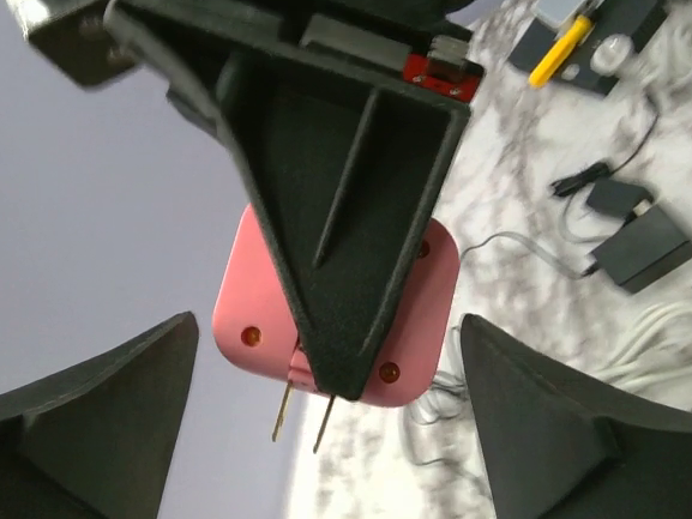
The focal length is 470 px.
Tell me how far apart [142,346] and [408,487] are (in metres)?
0.514

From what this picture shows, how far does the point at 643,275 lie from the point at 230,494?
0.610 m

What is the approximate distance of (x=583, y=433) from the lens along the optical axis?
0.069 meters

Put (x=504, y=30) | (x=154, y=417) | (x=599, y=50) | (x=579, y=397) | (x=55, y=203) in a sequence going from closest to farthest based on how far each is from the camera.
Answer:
(x=579, y=397) → (x=154, y=417) → (x=599, y=50) → (x=55, y=203) → (x=504, y=30)

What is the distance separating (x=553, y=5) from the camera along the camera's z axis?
554mm

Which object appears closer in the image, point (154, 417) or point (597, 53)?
point (154, 417)

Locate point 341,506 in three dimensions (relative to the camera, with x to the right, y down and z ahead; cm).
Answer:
(-0.6, 33.2, 62.4)

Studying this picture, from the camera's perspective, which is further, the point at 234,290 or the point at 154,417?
the point at 234,290

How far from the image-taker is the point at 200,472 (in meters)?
0.663

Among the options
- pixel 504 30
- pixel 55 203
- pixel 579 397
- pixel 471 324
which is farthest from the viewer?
pixel 504 30

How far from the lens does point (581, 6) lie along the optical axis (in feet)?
1.713

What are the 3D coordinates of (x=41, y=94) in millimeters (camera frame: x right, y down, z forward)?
(-401, -218, 617)

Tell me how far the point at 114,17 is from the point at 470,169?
0.574m

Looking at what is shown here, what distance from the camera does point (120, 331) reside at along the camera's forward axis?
2.060ft

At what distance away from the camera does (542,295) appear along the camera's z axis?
49.0cm

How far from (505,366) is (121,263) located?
641mm

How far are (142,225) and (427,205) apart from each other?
63.0 centimetres

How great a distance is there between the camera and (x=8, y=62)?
601mm

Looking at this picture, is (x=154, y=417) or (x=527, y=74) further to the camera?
(x=527, y=74)

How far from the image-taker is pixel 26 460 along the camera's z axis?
0.068 m

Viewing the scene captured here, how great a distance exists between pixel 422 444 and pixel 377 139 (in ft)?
1.640

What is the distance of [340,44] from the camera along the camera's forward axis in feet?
0.404

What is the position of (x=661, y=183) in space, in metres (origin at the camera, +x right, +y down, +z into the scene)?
(0.292, -0.070, 0.430)
